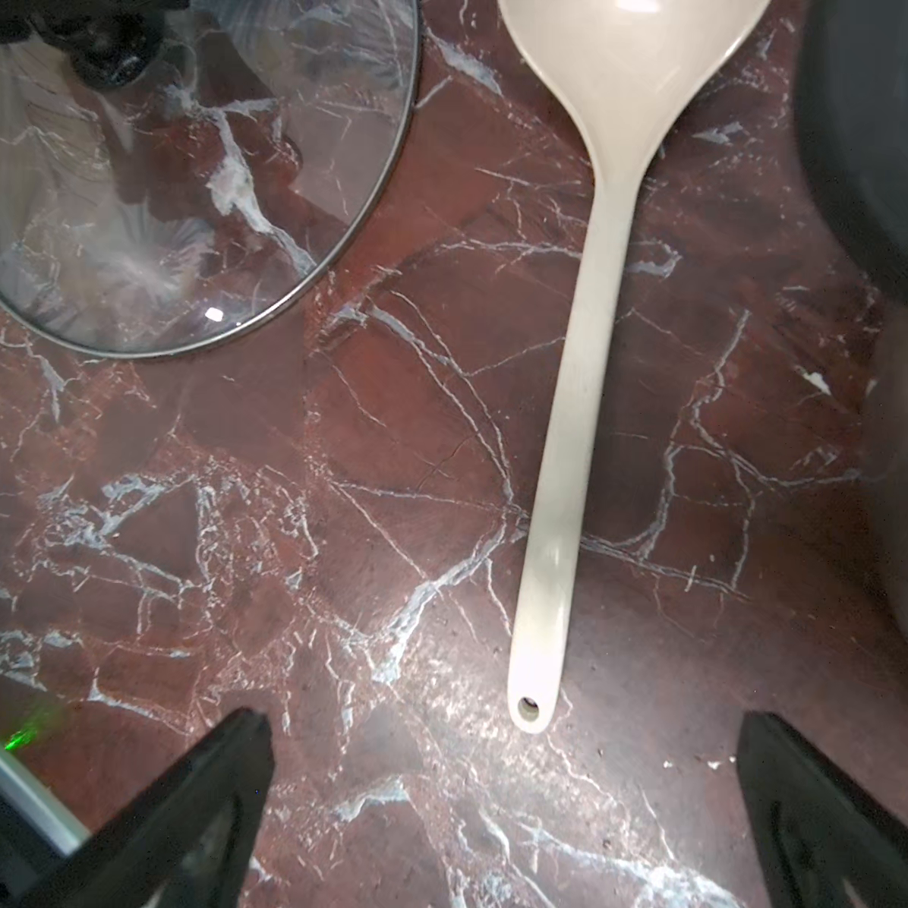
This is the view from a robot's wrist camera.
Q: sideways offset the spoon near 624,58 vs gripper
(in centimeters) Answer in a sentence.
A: Lining my fingers up with the spoon near 624,58 takes a sideways move of 4.4 cm right.
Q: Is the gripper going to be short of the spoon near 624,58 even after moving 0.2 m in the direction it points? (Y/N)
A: N
